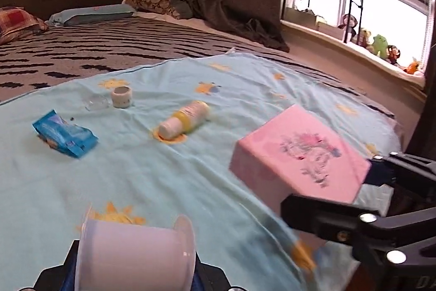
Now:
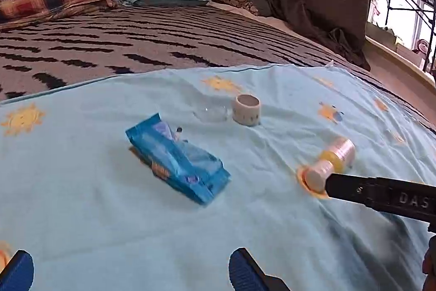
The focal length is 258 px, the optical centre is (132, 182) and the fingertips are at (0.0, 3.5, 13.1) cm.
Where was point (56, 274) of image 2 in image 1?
out of view
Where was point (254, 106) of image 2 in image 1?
[125, 93]
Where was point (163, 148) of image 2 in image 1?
[54, 130]
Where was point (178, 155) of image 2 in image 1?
[63, 132]
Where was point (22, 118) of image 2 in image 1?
out of view
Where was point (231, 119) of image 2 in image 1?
[112, 106]
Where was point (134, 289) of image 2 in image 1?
[32, 206]
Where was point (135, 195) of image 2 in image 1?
[36, 160]
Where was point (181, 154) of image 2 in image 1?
[65, 131]
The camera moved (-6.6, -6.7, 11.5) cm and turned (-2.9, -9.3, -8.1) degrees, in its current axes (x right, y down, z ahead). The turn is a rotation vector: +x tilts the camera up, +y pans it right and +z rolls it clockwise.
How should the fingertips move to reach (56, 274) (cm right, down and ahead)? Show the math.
Match in image 1: out of view, so can't triangulate
Depth ≈ 15.8 cm
Right of the camera ≈ -5.1 cm
Down from the camera ≈ 6.1 cm
From the fingertips = (right, down, depth) - fingertips = (-5.1, 6.1, 15.8) - (0.0, 3.5, 13.1) = (-5.1, 2.6, 2.7) cm
Between the fingers? no
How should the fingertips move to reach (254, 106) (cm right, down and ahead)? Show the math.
Match in image 1: (125, 93)
Lens distortion: too large to triangulate
Depth ≈ 25.6 cm
Right of the camera ≈ 13.6 cm
Down from the camera ≈ -8.4 cm
From the fingertips = (right, down, depth) - fingertips = (13.6, -8.4, 25.6) - (0.0, 3.5, 13.1) = (13.6, -11.9, 12.5) cm
Between the fingers? no
